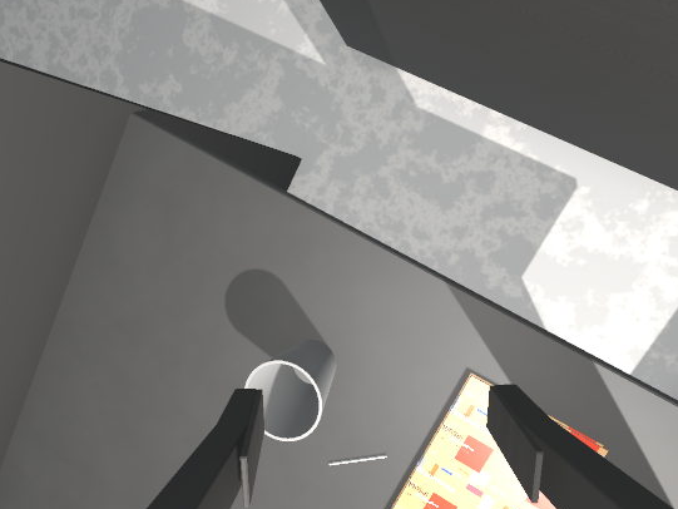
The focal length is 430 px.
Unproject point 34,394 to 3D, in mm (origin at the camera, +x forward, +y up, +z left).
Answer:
(627, -209, 456)

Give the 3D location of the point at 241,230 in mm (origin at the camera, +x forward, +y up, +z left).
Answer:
(520, 30, 120)

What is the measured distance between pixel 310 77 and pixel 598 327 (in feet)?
3.209

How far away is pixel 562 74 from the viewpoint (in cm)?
68.3

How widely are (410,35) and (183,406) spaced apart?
76.4 cm

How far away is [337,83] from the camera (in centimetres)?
115.5

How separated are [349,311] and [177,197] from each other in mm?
260

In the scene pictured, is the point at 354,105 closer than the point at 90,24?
Yes

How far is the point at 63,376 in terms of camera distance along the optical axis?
0.611 meters

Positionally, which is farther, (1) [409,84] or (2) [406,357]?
(1) [409,84]

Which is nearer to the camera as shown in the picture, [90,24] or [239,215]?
[239,215]

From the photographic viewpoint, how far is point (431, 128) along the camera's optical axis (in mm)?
1114

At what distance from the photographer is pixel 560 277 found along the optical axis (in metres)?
1.085

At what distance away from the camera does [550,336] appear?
45.5 cm

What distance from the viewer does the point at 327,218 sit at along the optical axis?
1.619 feet

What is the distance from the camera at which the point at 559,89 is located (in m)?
0.748

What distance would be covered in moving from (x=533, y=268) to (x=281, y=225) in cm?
81.2
